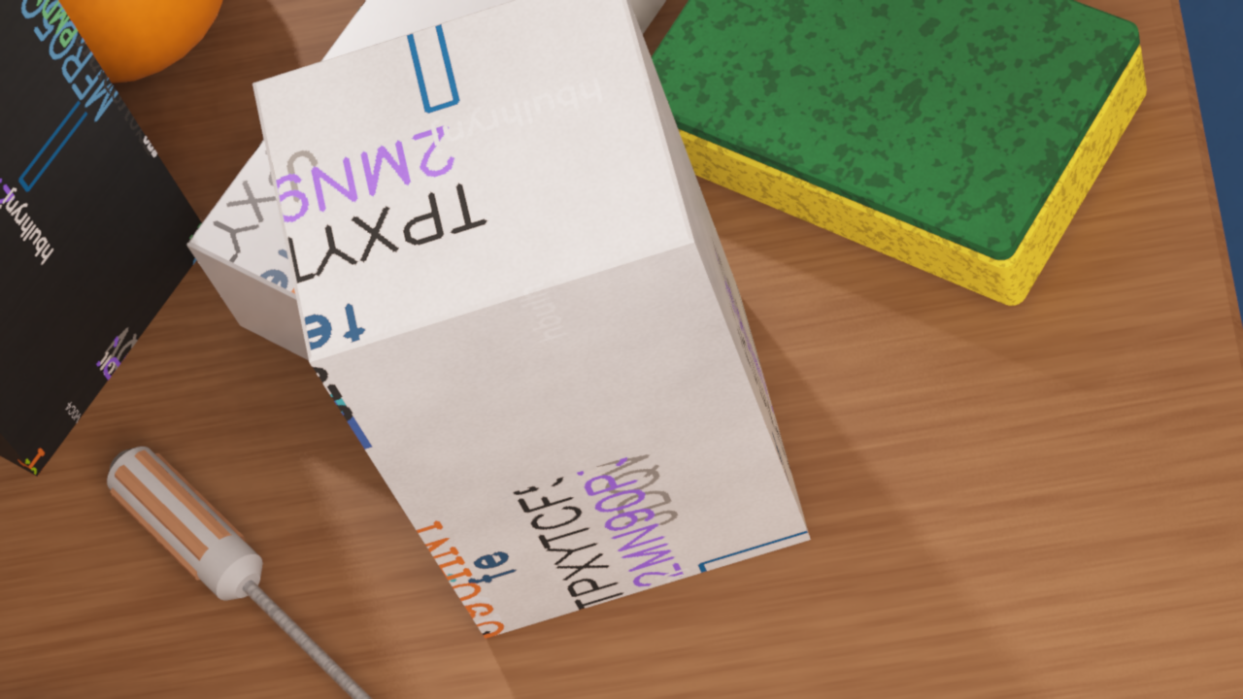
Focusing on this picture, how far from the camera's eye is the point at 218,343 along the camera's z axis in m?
0.76

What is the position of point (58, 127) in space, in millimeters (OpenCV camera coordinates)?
(-121, -48, 703)

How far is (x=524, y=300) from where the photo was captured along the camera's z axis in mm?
594

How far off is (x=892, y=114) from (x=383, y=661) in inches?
6.44

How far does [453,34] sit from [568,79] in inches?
1.03

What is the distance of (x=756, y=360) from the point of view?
0.71 m

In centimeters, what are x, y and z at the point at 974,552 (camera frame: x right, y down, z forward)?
(7.5, 4.3, 69.3)

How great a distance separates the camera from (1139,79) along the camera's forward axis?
726mm

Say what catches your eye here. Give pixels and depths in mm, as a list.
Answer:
- box [528,307]: 596 mm
- screwdriver [204,543]: 719 mm

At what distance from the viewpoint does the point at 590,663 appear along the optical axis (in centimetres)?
70.0

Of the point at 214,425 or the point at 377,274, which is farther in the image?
the point at 214,425

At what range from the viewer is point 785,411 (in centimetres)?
71.8

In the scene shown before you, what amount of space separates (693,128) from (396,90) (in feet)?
0.41

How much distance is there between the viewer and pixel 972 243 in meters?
0.70

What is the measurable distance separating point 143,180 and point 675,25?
125 mm

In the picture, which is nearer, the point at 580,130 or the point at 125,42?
the point at 580,130

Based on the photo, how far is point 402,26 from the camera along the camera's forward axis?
0.74 m

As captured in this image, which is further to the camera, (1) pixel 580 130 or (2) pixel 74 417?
(2) pixel 74 417
